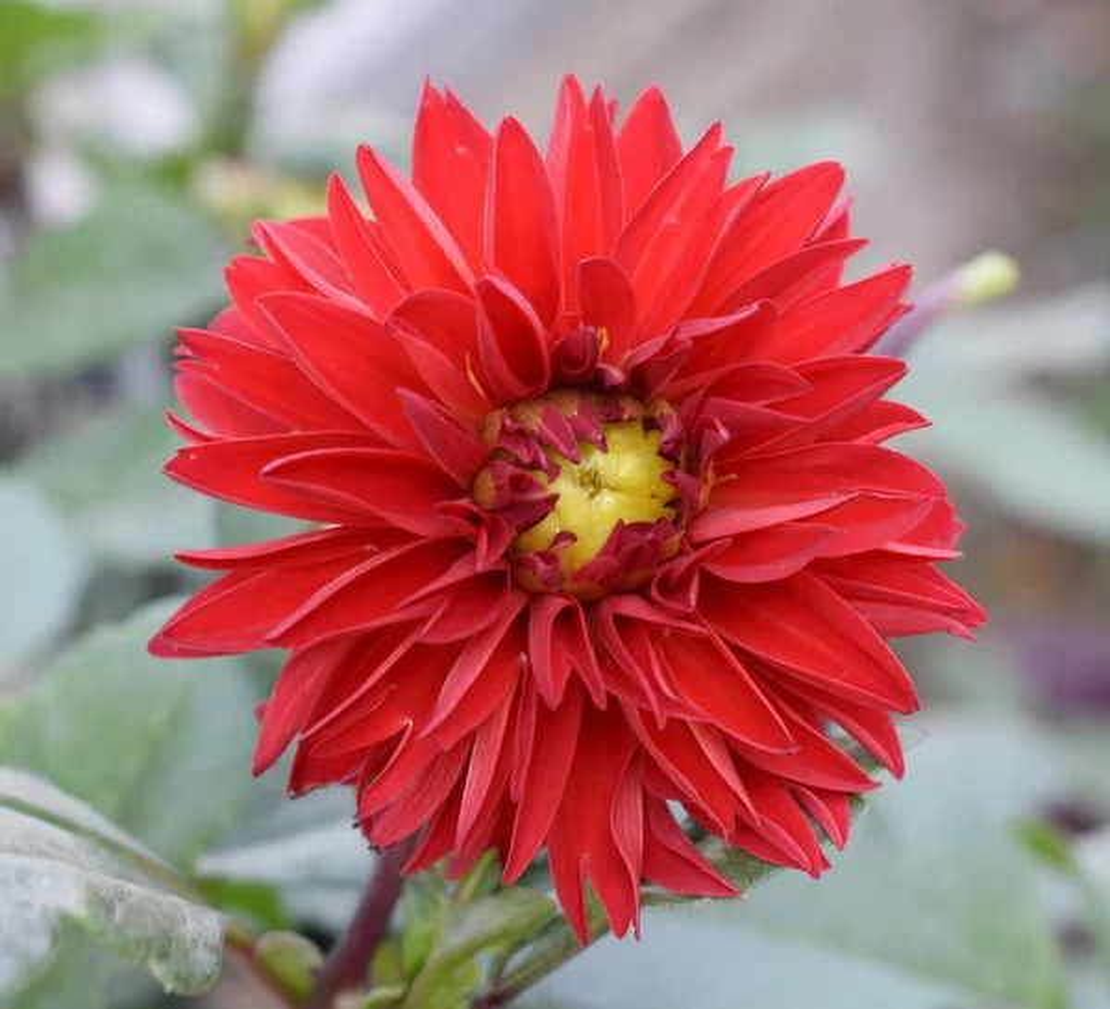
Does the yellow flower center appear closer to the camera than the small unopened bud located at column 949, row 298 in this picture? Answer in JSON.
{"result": true}
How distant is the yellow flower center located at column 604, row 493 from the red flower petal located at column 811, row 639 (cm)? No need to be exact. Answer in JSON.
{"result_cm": 3}
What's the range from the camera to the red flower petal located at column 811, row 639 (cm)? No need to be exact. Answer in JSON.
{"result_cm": 20}
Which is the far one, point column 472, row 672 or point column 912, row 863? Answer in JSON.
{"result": "point column 912, row 863"}
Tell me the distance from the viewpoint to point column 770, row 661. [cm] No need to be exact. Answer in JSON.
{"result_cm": 20}
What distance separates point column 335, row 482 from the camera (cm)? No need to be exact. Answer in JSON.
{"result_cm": 20}
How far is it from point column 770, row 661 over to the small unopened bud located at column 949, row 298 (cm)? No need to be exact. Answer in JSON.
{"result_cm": 9}
